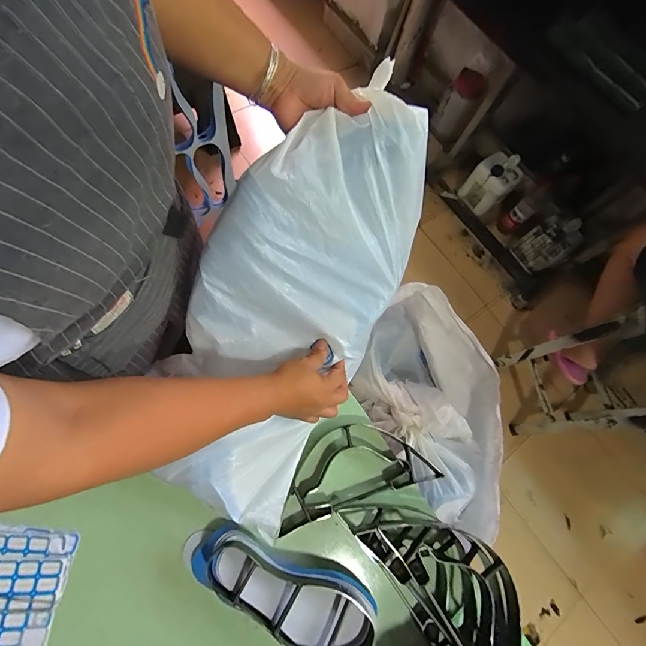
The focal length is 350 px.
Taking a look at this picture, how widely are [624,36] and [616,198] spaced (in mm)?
550

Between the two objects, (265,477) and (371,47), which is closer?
(265,477)

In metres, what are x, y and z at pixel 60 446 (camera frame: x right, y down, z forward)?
(-0.174, 0.082, 0.233)

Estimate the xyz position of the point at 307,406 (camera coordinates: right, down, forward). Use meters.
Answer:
(-0.020, 0.105, 0.441)

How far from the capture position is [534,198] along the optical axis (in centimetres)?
153.4

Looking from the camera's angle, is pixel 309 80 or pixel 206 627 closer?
pixel 309 80

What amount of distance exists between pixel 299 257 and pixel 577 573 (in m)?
1.57

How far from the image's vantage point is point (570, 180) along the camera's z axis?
1.51m

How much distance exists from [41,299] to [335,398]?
1.191 feet

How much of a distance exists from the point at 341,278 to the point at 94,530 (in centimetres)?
51.3

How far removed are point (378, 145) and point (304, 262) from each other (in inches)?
6.49

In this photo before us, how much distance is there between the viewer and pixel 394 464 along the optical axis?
599 millimetres

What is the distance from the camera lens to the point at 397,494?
0.58 metres

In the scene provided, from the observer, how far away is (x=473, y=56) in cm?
150.6

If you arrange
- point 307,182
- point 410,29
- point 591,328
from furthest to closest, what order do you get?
point 410,29
point 591,328
point 307,182

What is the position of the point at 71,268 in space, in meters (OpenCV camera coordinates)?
(-0.134, -0.029, 0.186)

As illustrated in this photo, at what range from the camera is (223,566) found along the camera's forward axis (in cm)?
48.3

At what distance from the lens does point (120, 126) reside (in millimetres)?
193

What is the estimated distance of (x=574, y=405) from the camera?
1.51 m

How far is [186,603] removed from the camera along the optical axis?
1.645 ft

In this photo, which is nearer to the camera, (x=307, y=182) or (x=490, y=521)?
(x=307, y=182)

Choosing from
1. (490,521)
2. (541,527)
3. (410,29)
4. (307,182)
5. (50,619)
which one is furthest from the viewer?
(410,29)

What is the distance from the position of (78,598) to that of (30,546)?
0.10 metres
